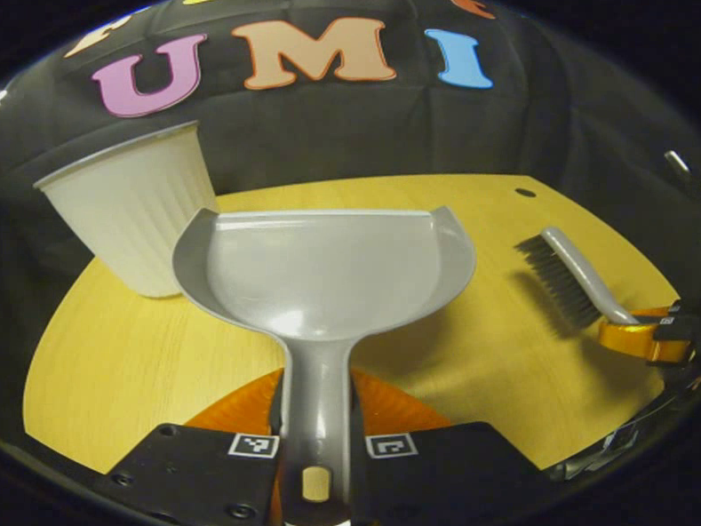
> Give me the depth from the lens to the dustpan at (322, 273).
approx. 6.9 inches
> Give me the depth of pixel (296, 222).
approx. 7.7 inches
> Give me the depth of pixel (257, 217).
approx. 7.7 inches
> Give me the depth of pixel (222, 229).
approx. 7.5 inches
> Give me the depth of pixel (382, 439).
approx. 2.7 inches
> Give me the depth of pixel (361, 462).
approx. 2.4 inches
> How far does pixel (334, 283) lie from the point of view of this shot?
approx. 6.7 inches
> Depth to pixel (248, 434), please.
approx. 2.6 inches
